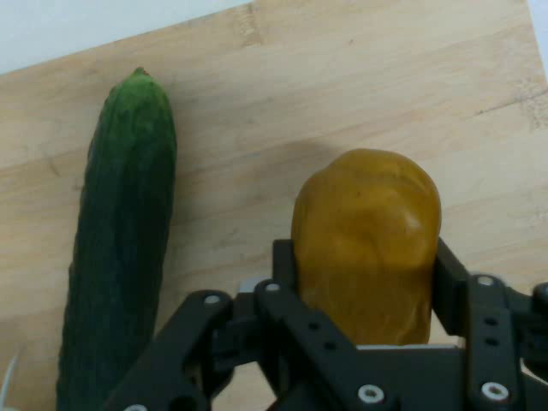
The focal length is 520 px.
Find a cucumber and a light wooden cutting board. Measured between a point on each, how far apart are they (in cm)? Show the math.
Cucumber: at (126, 200), depth: about 22.1 cm
Light wooden cutting board: at (278, 86), depth: about 24.6 cm
Difference in the image plane: about 8.5 cm
Depth difference = 24.6 - 22.1 = 2.5 cm
Distance = sqrt(difference in the image plane^2 + depth difference^2) = sqrt(8.5^2 + 2.5^2) = 8.9 cm
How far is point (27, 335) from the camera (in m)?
0.257
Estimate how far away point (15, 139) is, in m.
0.254
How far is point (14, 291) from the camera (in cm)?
25.6
